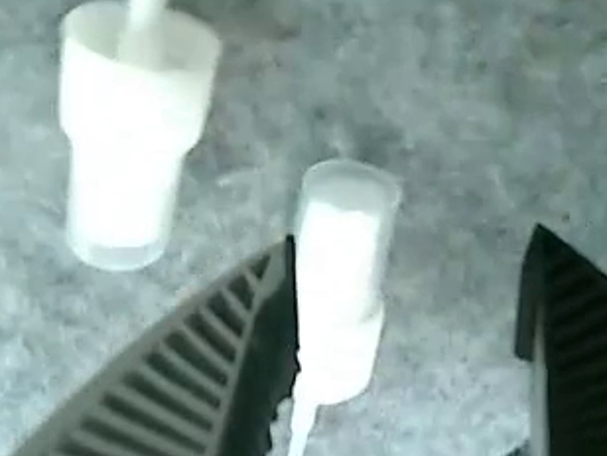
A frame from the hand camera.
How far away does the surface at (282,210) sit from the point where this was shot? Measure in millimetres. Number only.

166

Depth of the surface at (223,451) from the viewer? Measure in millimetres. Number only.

97

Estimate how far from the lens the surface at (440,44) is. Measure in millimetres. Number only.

147

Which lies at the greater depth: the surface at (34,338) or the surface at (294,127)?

surface at (34,338)

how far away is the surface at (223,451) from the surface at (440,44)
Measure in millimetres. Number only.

80

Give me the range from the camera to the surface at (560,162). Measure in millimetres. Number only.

161

